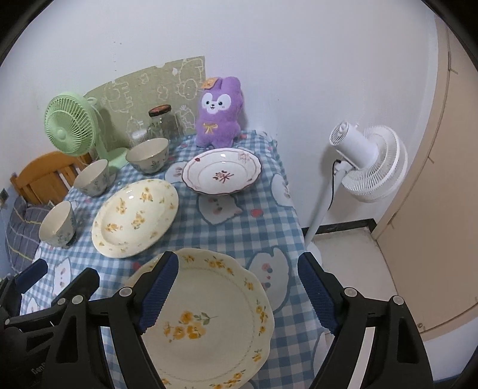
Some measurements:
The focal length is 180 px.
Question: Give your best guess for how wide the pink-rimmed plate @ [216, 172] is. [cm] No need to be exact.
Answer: 17 centimeters.

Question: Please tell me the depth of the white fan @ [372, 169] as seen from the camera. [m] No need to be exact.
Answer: 0.45 meters.

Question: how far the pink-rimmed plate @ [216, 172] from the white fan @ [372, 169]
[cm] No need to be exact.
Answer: 47 centimeters.

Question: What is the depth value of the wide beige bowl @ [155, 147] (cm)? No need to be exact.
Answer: 47 centimeters.

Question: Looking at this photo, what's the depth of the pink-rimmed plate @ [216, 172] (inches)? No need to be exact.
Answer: 17 inches.

